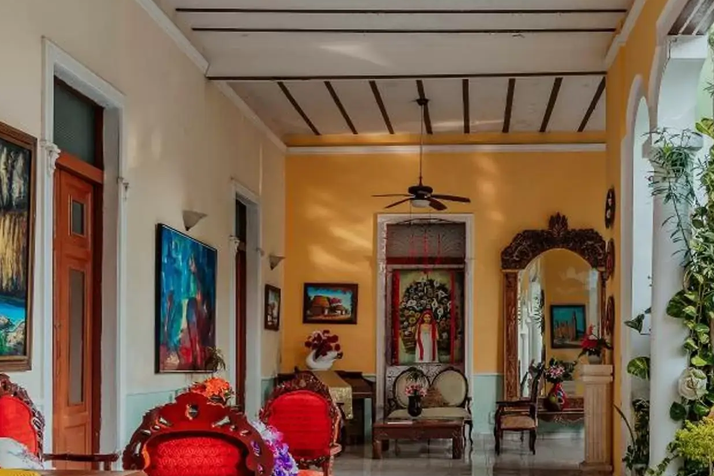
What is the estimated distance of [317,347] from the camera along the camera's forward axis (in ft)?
40.8

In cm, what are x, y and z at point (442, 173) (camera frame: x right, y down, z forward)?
(118, -84, 1286)

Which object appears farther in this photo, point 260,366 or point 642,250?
point 260,366

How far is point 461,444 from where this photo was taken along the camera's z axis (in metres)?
10.6

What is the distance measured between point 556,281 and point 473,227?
1355 millimetres

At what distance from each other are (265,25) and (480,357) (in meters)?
5.54

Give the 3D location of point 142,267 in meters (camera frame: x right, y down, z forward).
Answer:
(-1.67, 0.26, 7.89)

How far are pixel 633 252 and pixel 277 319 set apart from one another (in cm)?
577

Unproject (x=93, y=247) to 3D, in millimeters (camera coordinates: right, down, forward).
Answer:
(-1919, 104, 7429)

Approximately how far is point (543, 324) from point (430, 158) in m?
2.69

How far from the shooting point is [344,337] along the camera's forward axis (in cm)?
1287

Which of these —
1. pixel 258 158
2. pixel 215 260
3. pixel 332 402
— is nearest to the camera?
pixel 332 402

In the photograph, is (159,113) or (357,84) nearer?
(159,113)

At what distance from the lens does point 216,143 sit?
1027 cm

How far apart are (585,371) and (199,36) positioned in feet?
15.9

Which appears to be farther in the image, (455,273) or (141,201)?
(455,273)

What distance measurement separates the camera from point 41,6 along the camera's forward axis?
20.8ft

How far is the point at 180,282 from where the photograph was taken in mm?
8701

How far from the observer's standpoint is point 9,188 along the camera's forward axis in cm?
567

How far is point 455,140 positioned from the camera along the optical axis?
1275 centimetres

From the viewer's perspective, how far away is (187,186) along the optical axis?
924cm

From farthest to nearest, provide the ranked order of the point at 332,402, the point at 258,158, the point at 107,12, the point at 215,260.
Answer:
1. the point at 258,158
2. the point at 215,260
3. the point at 107,12
4. the point at 332,402

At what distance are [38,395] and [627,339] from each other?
477 centimetres
